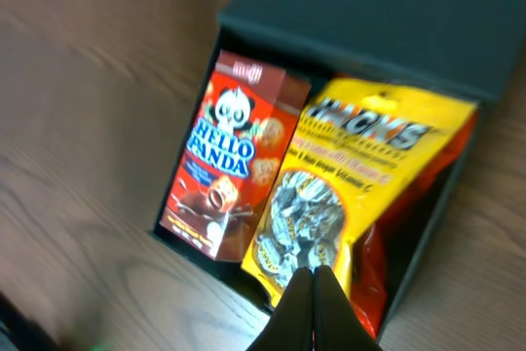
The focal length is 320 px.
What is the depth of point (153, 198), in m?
0.364
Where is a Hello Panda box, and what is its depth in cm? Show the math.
Location: (254, 97)
Edge pixels: (197, 249), (266, 64)
Size in pixels = √((266 − 197)² + (249 − 64)²) = 197 px
Physical size ≈ 14.1 cm
Distance from the camera = focal length × physical size / size in pixels = 320 × 14.1 / 197 = 22.9 cm
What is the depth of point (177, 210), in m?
0.239
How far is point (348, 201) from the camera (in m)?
0.191
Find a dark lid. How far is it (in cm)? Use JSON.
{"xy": [440, 43], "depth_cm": 18.7}
